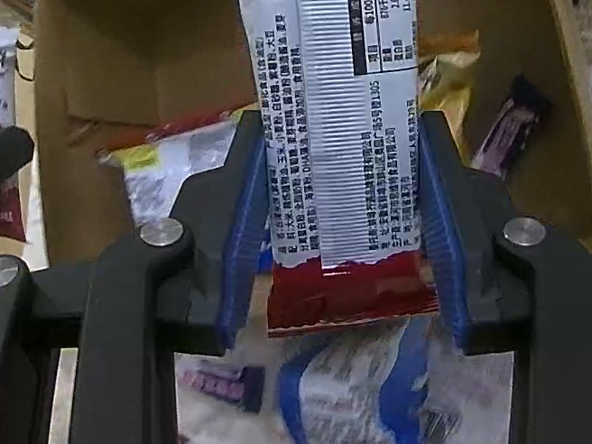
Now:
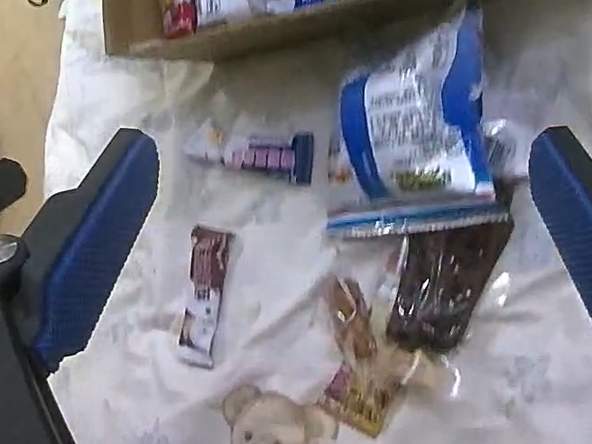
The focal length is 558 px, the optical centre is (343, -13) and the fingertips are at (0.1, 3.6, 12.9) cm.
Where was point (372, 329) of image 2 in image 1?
out of view
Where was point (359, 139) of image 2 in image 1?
[295, 421]
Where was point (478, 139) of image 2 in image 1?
[416, 431]
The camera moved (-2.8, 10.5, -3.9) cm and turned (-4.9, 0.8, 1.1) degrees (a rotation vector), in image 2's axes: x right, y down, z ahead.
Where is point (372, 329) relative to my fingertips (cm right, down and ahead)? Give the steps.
Same point in image 1: out of view, so can't triangulate
Estimated depth ≈ 22.9 cm
Right of the camera ≈ 1.4 cm
Down from the camera ≈ 16.3 cm
Offset = (right, down, depth) - fingertips = (1.4, 16.3, 22.9) - (0.1, 3.6, 12.9) = (1.3, 12.7, 10.0) cm
Between the fingers? no
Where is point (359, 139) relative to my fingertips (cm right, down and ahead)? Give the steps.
Same point in image 1: (295, 421)
Lens distortion: too large to triangulate
Estimated depth ≈ 24.2 cm
Right of the camera ≈ 0.7 cm
Down from the camera ≈ 6.8 cm
Offset = (right, down, depth) - fingertips = (0.7, 6.8, 24.2) - (0.1, 3.6, 12.9) = (0.6, 3.2, 11.3) cm
Between the fingers? no
